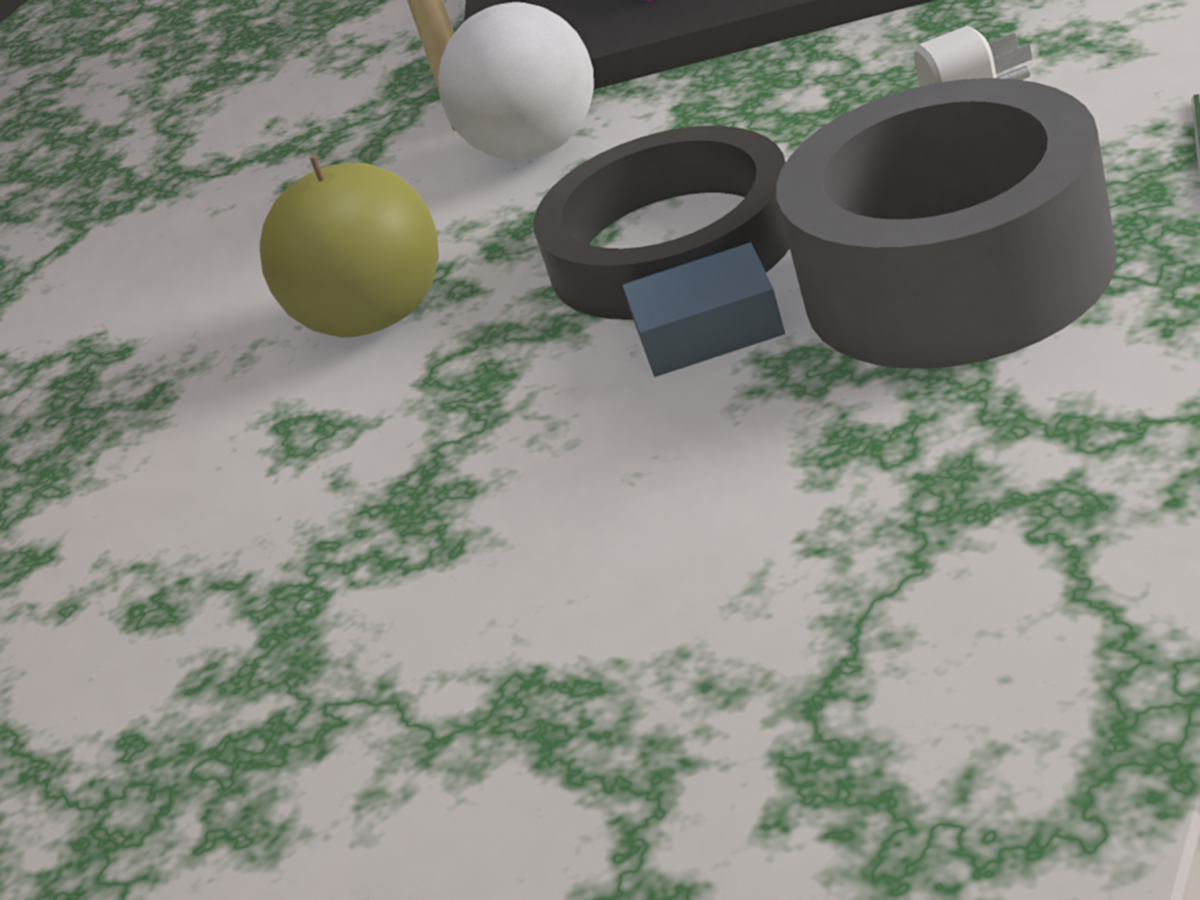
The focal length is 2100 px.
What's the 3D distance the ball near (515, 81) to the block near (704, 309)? 17.7 cm
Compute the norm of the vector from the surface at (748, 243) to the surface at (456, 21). 34.3 cm
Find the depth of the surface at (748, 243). 75.3 cm
